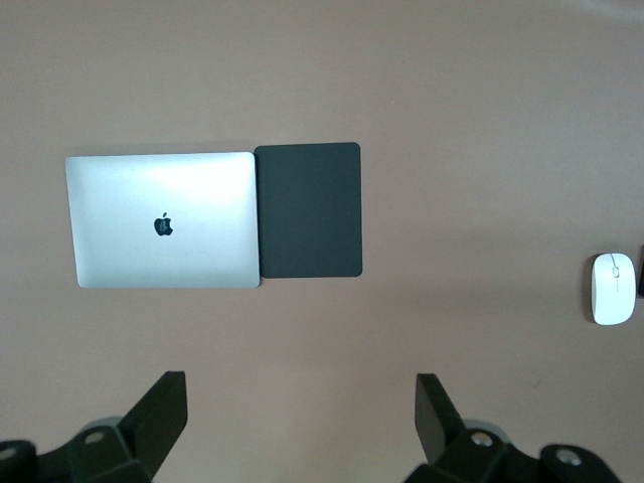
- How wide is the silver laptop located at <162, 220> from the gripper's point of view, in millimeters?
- I'd put it at 210 mm.
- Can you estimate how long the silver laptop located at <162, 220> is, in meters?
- Probably 0.305 m.
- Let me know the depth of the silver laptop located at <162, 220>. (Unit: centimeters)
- 61.6 cm.
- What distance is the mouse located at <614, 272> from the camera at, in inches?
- 23.0 in or so.
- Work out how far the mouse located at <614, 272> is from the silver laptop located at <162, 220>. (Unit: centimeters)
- Best guess: 70.0 cm.
